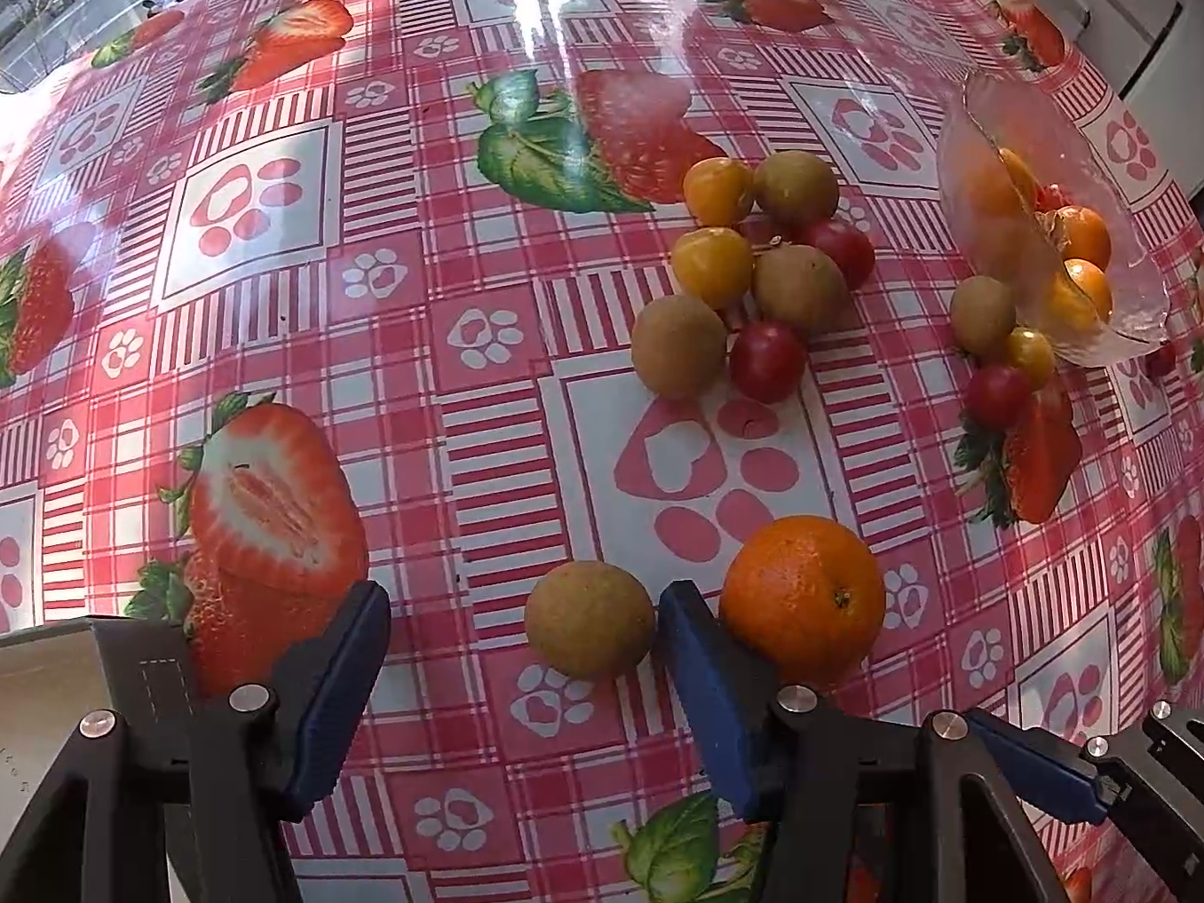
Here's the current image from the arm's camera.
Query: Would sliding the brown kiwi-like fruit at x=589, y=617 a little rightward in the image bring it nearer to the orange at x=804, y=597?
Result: yes
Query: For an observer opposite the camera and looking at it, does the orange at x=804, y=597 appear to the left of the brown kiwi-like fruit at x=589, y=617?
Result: yes
